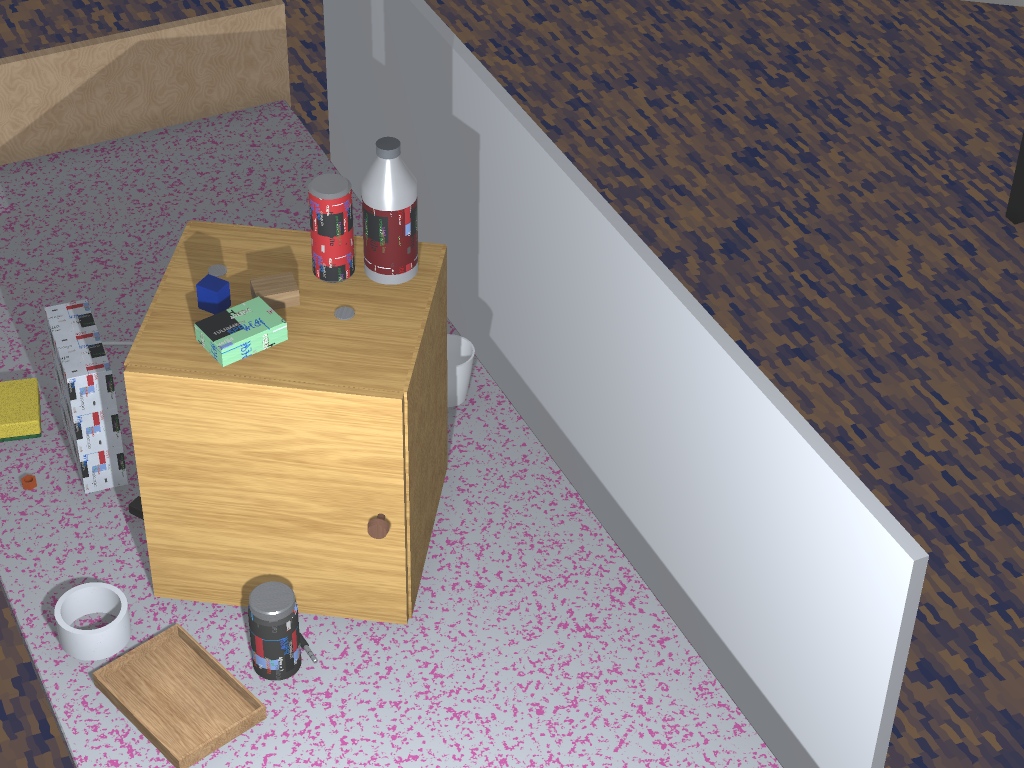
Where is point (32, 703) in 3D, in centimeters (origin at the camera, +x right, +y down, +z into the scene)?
(-80.9, 53.9, 336.3)

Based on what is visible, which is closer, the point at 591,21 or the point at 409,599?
the point at 409,599

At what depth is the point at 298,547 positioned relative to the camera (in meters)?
2.505

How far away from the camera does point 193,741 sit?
95.06 inches

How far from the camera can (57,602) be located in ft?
8.288

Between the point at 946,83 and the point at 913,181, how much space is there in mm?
463

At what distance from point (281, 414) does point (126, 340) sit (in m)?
0.724

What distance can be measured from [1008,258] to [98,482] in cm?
238.1

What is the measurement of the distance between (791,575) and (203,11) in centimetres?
318.9

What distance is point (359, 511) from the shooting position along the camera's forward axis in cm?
245.1

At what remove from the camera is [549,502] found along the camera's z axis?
9.039ft

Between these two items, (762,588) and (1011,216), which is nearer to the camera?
(762,588)

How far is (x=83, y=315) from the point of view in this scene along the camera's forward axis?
8.933ft

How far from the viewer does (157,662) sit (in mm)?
2511

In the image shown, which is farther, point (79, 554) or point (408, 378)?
point (79, 554)

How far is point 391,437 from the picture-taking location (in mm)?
2366

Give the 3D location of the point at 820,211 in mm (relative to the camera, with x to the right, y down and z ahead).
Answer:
(700, -392, 4523)
